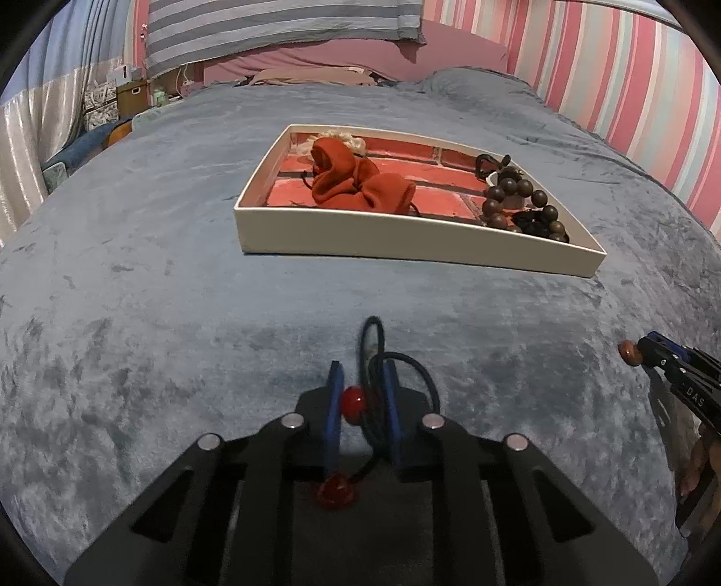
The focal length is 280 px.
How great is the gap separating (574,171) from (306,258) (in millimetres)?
642

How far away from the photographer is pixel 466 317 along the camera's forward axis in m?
0.159

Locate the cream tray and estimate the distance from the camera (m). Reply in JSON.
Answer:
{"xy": [405, 243], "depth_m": 0.177}

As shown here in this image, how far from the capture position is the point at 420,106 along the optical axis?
0.780 meters

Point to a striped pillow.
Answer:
(280, 31)

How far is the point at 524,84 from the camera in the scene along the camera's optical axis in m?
1.093

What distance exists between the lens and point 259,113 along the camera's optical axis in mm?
510

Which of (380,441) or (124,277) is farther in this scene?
(124,277)

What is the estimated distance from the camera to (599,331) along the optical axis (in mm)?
168

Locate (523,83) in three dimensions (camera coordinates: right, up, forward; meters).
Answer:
(0.989, 1.297, 1.102)

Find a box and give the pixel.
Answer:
(130, 95)

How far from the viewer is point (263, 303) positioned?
14.9 centimetres

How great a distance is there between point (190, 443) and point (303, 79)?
1516 mm

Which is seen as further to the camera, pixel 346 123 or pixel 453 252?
pixel 346 123

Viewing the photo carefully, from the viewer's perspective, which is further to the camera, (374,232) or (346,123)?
(346,123)

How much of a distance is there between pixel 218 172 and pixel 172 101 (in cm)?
176.1

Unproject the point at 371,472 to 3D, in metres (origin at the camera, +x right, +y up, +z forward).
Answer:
(0.004, -0.070, 0.095)

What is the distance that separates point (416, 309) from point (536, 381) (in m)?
0.084

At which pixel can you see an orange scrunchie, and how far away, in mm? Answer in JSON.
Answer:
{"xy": [356, 181], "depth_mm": 189}

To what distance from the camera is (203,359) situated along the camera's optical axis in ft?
0.394

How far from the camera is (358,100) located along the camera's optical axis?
2.280 feet
